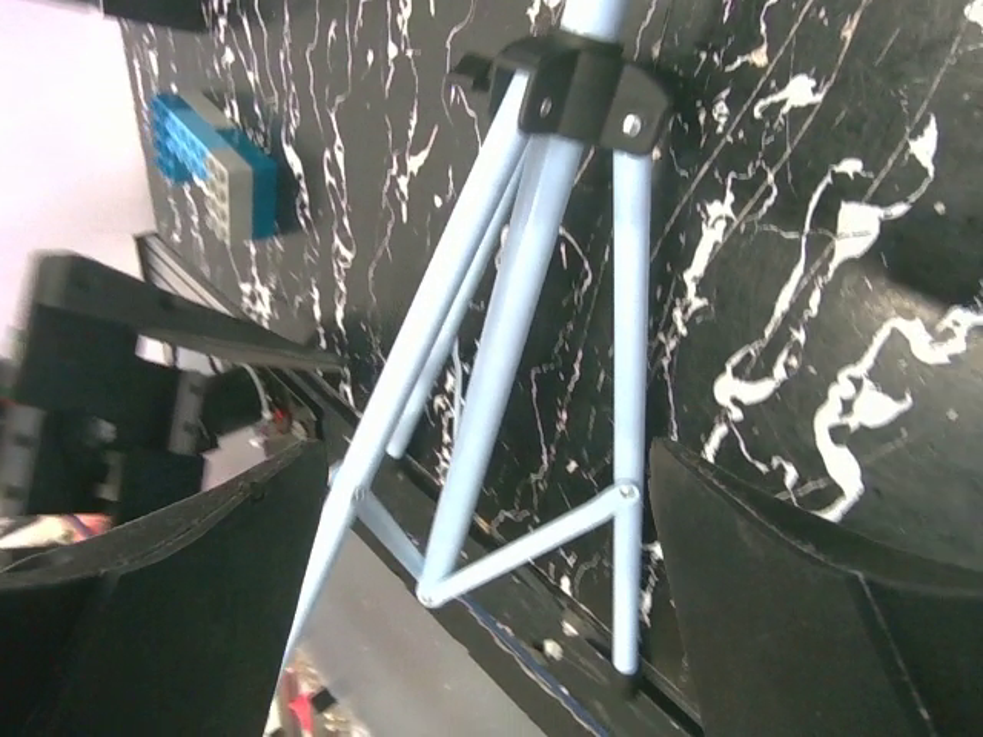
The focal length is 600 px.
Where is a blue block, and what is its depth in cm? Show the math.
Position in the image: (217, 163)
Edges: (152, 100), (276, 226)
Apparent size = √((276 − 152)² + (226 − 100)²) = 177 px
True size ≈ 13.9 cm
Depth = focal length × true size / apparent size = 600 × 13.9 / 177 = 47.1 cm
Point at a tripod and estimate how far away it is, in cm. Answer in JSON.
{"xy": [509, 355], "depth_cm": 25.3}
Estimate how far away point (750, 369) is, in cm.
23.7
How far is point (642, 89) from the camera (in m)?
0.193
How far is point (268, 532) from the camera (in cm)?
11.0
